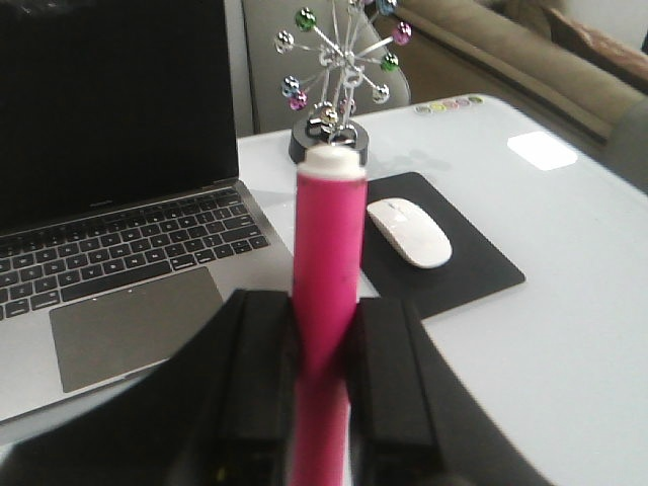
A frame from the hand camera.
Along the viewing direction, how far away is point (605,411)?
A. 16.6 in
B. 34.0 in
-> A.
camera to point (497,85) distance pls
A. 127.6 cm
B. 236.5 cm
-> A.
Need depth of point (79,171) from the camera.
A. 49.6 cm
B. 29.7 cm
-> A.
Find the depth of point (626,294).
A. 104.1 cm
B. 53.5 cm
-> B.
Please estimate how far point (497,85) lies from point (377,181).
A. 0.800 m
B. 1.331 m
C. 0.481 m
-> A.
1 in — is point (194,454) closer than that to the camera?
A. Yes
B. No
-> B.
